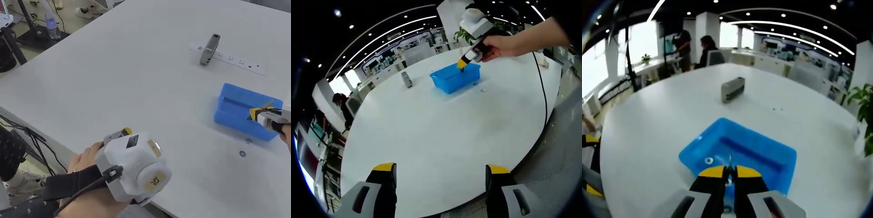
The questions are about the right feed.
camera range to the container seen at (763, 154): 19 cm.
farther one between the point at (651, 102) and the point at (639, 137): The point at (651, 102).
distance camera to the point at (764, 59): 224 cm.
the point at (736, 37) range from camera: 488 cm.
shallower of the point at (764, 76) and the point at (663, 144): The point at (663, 144).
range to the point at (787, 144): 22 cm.
